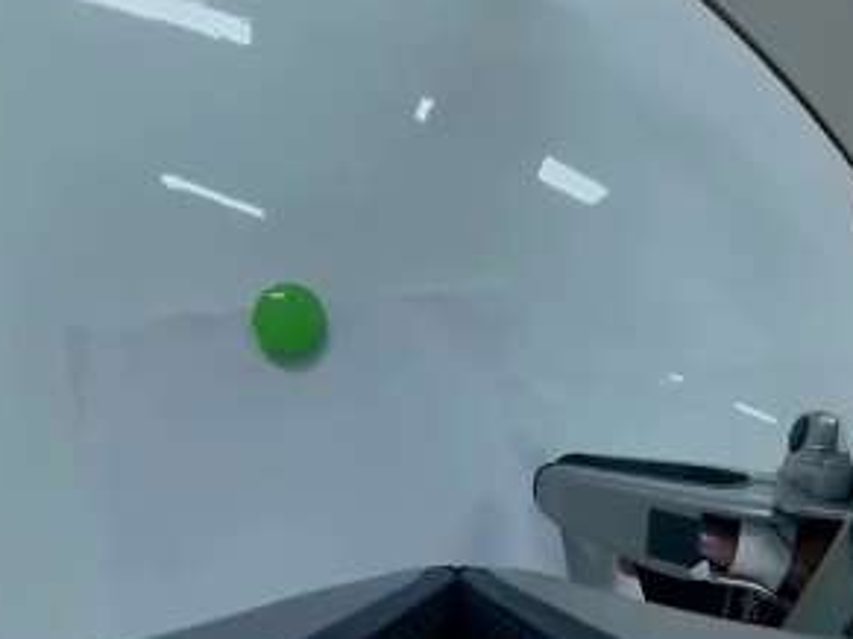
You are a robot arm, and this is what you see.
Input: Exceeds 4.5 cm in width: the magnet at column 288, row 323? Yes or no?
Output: no
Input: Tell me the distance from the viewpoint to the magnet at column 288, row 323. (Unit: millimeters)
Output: Maybe 176 mm.
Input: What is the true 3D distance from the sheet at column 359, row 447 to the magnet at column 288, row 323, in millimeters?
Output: Straight line: 62 mm.
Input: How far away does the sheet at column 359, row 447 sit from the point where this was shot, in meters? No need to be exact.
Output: The camera is 0.19 m from the sheet at column 359, row 447.
